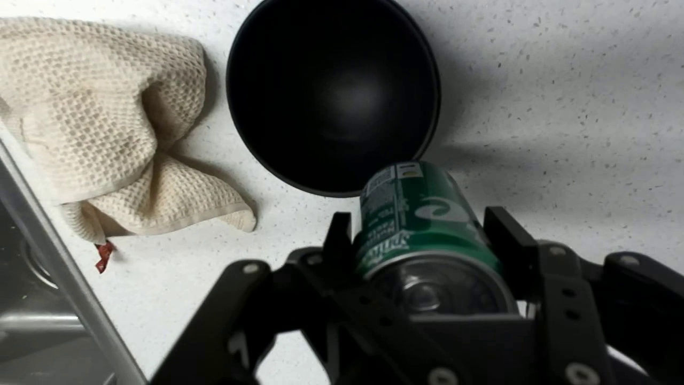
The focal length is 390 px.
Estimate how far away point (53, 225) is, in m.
0.394
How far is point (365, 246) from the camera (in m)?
0.140
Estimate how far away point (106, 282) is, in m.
0.413
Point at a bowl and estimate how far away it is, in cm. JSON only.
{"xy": [331, 106], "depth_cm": 26.7}
